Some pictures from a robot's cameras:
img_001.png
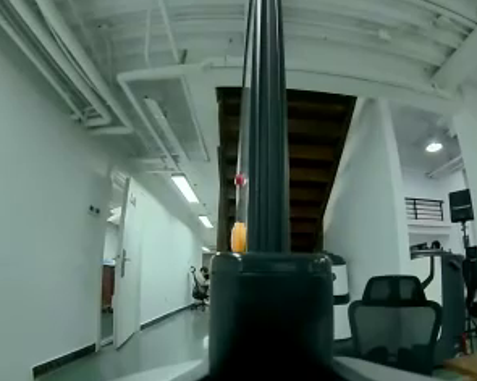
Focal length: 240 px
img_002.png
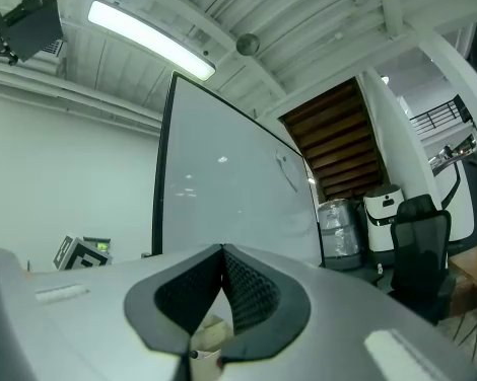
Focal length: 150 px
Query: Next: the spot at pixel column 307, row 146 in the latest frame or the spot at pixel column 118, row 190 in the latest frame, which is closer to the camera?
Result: the spot at pixel column 118, row 190 in the latest frame
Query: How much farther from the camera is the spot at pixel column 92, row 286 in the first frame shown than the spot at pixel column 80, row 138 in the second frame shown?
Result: 1.08 meters
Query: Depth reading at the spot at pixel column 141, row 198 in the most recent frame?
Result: 1.80 meters
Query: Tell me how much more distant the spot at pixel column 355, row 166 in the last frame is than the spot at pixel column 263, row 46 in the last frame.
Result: 1.25 meters
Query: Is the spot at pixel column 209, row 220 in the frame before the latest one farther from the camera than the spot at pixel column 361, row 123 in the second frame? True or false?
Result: true
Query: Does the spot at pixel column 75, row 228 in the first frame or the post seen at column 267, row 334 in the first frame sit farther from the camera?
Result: the spot at pixel column 75, row 228 in the first frame
